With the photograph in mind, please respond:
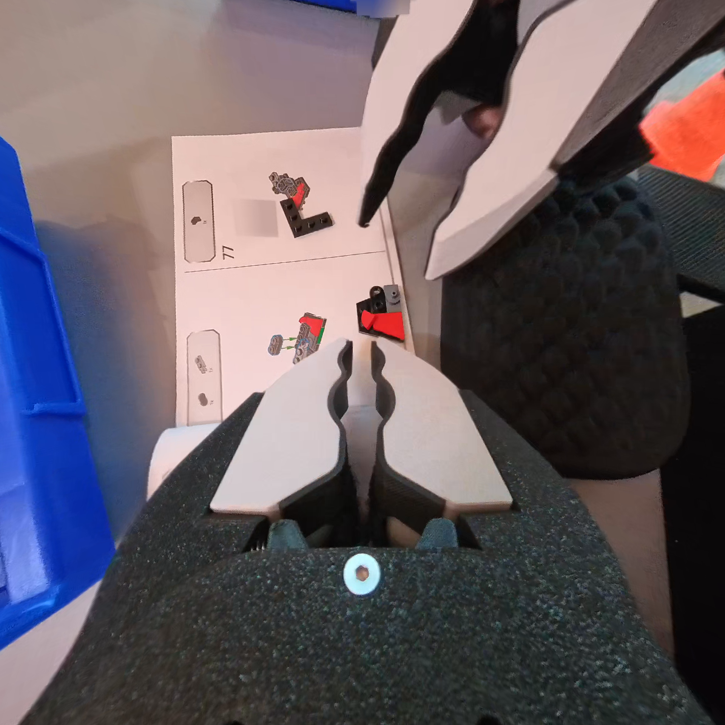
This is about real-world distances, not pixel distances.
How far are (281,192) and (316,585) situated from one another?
0.201 meters

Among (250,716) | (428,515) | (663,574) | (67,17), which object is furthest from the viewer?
(67,17)

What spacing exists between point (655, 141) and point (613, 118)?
1468 mm

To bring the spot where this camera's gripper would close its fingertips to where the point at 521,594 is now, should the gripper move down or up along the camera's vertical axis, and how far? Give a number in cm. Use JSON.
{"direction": "down", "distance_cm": 4.5}

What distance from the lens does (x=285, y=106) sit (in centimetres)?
20.0

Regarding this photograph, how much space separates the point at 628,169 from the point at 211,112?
23.7cm

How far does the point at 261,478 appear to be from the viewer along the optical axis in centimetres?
7.0

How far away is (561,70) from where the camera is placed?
0.290 ft

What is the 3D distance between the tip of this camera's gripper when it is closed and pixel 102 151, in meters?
0.204

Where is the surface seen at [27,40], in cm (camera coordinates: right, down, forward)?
(-22.2, -21.3, 20.1)

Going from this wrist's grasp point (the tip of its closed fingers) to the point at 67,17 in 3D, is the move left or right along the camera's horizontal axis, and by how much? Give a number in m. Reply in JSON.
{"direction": "left", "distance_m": 0.201}

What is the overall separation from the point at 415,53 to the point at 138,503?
22.1cm

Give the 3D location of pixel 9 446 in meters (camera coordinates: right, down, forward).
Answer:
(-0.117, 0.028, 0.101)

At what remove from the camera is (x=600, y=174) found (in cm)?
13.5

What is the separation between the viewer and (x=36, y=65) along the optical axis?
0.198 metres

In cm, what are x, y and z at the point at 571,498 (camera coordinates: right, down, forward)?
(4.4, 2.9, 6.4)

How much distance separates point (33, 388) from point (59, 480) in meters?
0.035

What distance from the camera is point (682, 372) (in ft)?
0.502

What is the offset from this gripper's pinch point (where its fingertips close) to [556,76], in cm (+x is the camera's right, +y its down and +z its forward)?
(5.7, -7.5, -5.5)

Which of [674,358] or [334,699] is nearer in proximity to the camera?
[334,699]

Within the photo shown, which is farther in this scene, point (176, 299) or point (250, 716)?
point (176, 299)

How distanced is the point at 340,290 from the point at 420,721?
0.162 meters

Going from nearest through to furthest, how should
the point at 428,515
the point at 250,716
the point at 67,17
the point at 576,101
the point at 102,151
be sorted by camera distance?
the point at 250,716 < the point at 428,515 < the point at 576,101 < the point at 102,151 < the point at 67,17

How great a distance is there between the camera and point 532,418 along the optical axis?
146 mm

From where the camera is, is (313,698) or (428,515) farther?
(428,515)

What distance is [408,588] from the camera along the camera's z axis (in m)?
0.048

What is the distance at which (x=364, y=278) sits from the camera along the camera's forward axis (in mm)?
176
